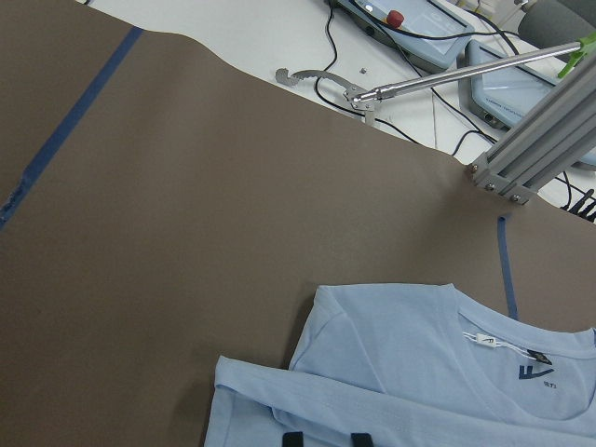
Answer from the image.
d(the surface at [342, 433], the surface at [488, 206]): 30 cm
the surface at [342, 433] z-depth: 26 cm
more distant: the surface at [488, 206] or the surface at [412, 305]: The surface at [488, 206]
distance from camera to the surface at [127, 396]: 24 cm
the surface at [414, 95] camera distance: 72 cm
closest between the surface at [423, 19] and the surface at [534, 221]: The surface at [534, 221]
